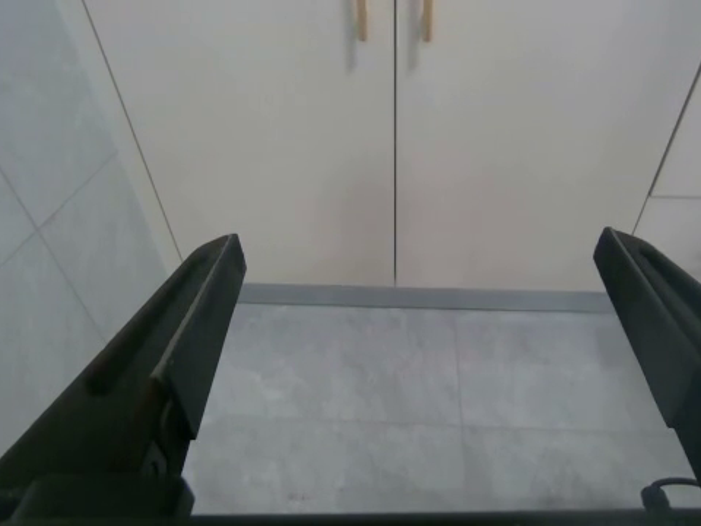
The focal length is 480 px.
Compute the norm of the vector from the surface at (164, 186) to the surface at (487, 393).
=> Around 64.9cm
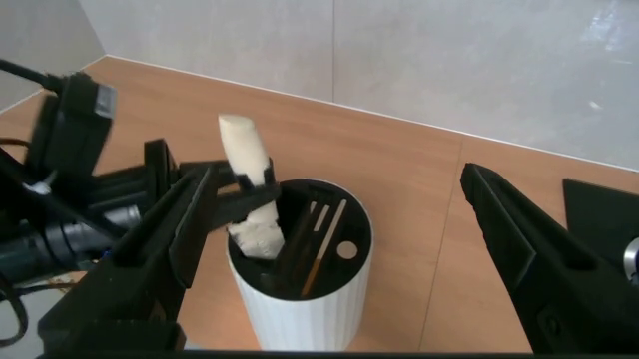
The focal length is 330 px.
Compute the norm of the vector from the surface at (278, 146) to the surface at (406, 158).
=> Around 28.3cm
